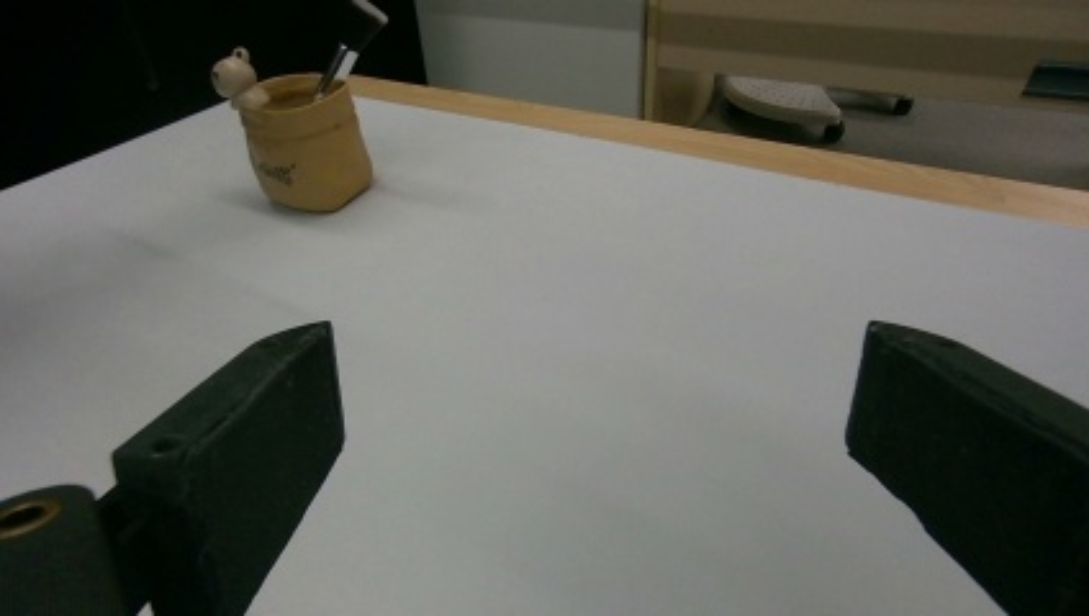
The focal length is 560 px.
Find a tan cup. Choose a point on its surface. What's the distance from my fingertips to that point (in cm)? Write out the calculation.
Where the fingertips would meet: at (587, 340), depth: about 11.2 cm
Tan cup: at (304, 137), depth: about 36.5 cm
Ahead = object depth - fingertip depth = 36.5 - 11.2 = 25.3 cm
Right of the fingertips: about -16.6 cm
Down from the fingertips: about -11.8 cm
Distance = sqrt(ahead^2 + right^2 + down^2) = sqrt(25.3^2 + (-16.6)^2 + (-11.8)^2) = 32.5 cm
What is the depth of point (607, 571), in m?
0.20
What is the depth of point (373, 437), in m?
0.25
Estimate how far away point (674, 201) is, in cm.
38.2
